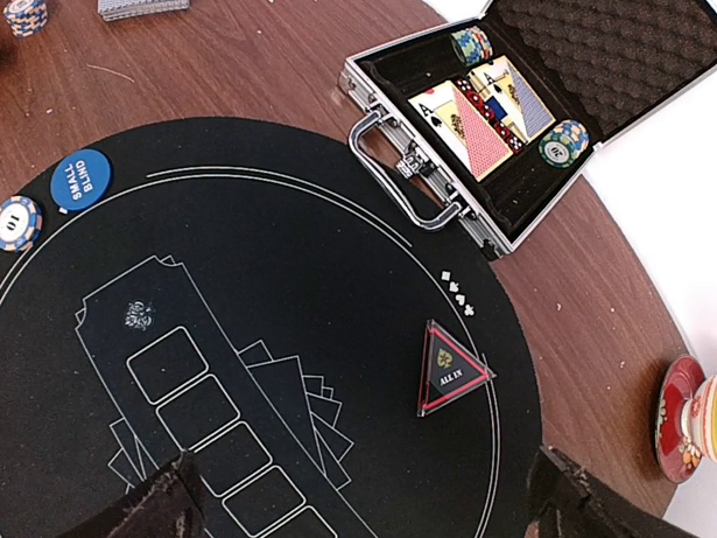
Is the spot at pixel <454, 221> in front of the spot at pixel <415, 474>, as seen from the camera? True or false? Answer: false
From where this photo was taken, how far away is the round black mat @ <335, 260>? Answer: Its depth is about 27.6 cm.
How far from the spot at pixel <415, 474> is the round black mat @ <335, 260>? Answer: About 16.2 cm apart.
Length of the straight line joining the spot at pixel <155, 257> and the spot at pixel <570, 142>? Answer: About 37.6 cm apart.
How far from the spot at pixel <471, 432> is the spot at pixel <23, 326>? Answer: I get 32.8 cm.
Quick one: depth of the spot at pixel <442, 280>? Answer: Roughly 29.8 cm from the viewpoint.
